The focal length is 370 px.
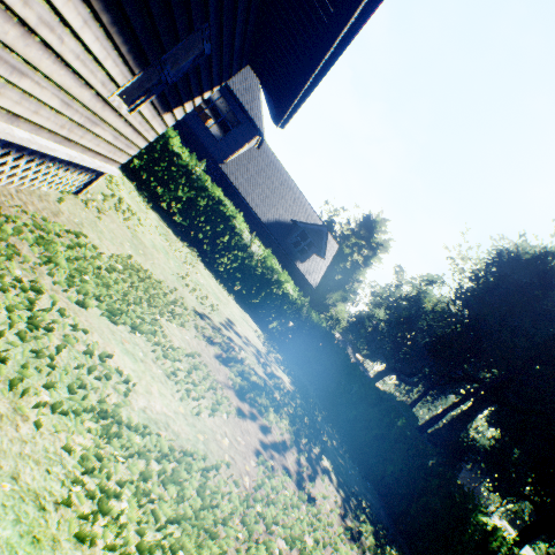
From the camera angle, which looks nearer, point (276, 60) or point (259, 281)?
point (276, 60)

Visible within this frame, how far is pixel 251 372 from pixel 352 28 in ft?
22.3

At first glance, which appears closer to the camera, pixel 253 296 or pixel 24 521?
pixel 24 521

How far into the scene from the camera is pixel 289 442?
7396mm

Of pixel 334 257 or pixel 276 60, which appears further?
pixel 334 257

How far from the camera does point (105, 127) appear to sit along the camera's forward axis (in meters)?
5.81

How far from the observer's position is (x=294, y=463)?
6.73m

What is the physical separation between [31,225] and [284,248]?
2181cm

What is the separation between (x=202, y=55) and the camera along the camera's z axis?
5973 millimetres

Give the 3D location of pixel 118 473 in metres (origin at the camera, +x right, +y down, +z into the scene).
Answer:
(-1.27, 1.58, 2.96)

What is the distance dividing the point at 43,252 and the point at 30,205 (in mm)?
1490

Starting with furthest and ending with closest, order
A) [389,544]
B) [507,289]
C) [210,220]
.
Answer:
[507,289]
[210,220]
[389,544]

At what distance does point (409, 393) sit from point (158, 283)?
75.0 m

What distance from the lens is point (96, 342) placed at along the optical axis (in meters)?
3.92

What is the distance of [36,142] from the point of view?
451 centimetres

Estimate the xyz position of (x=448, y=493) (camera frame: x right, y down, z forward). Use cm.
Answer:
(505, 639, 992)

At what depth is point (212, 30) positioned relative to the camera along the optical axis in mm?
5436

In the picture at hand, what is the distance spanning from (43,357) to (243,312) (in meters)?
11.6

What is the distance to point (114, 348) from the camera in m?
4.36

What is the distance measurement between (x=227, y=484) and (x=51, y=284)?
2.90 m

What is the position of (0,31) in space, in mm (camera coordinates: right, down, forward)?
(-1950, -1729, 3014)

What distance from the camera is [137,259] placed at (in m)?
8.31

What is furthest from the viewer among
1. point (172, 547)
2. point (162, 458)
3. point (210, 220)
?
point (210, 220)
